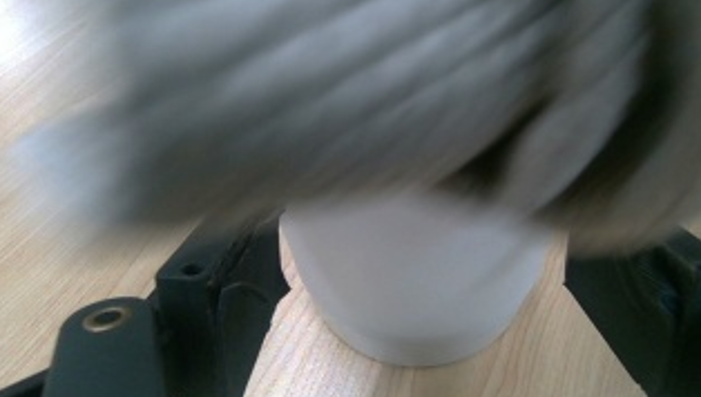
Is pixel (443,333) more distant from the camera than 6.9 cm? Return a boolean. true
